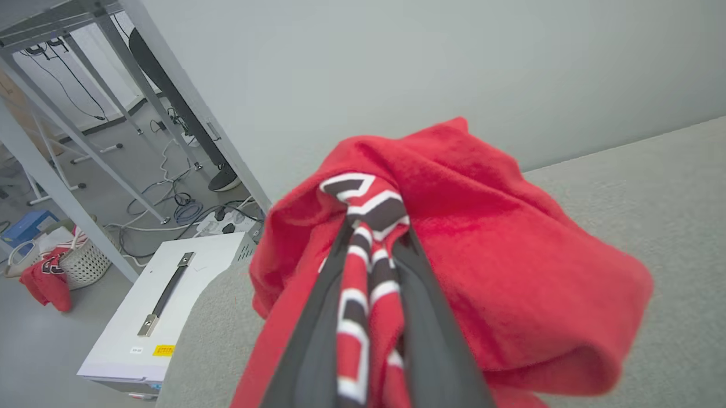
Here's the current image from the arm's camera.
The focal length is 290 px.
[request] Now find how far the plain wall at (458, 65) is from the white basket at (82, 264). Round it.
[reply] 1.27 meters.
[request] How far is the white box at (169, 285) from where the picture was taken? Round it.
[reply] 0.64 meters.
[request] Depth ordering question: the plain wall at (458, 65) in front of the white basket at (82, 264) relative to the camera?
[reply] Yes.
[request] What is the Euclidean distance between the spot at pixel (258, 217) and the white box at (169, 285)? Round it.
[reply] 0.36 meters.
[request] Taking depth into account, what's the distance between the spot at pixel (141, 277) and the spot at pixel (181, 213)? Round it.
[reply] 0.53 meters.
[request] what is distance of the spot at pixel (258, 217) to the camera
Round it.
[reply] 0.95 meters.
